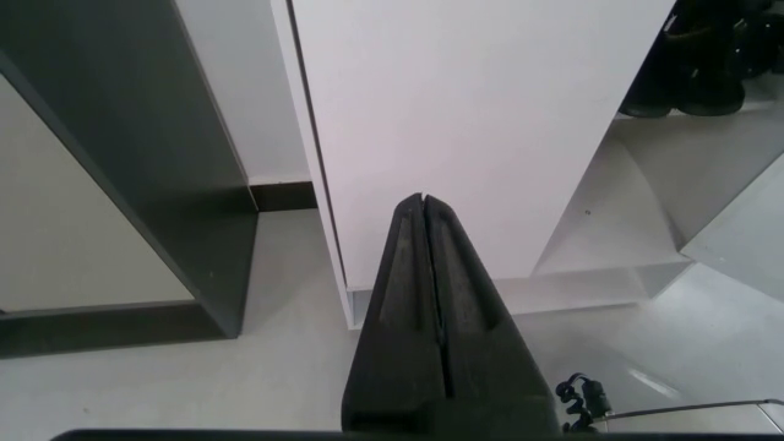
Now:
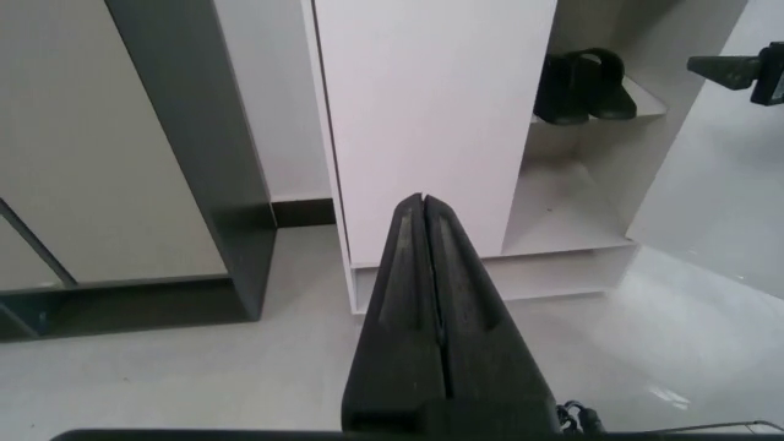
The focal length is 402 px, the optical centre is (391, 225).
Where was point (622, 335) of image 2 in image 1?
[658, 356]
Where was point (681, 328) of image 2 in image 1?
[725, 349]
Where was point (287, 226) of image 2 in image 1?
[271, 209]
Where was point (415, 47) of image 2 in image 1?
[451, 33]
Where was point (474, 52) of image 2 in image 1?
[541, 41]
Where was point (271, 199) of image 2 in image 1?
[249, 181]
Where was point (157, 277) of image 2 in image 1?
[107, 304]
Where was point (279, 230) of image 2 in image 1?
[262, 215]
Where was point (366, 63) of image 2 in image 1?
[372, 56]
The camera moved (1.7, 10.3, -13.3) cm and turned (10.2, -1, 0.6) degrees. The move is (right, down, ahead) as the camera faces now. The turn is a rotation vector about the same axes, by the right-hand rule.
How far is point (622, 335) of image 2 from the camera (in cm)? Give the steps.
Match in image 1: (658, 356)
Lens distortion: small
Corrected for the turn = (658, 356) rotated by (-10.2, 1, -0.6) degrees = (692, 440)
Disparity in y = 440 - 335 = 105 px
Pixels from centre = 440 - 225 = 215 px
Depth = (focal length * move down - pixels from centre * move ahead) / disparity = (402 * 10.3 - 215 * (-13.3)) / 105 = (4140.6 - (-2859.5)) / 105 = 7000.1 / 105 = 66.7 cm
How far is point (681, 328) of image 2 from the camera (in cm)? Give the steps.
Match in image 1: (725, 349)
Lens distortion: small
Corrected for the turn = (725, 349) rotated by (-10.2, 1, -0.6) degrees = (765, 432)
Disparity in y = 432 - 328 = 104 px
Pixels from centre = 432 - 225 = 207 px
Depth = (focal length * move down - pixels from centre * move ahead) / disparity = (402 * 10.3 - 207 * (-13.3)) / 104 = (4140.6 - (-2753.1)) / 104 = 6893.7 / 104 = 66.3 cm
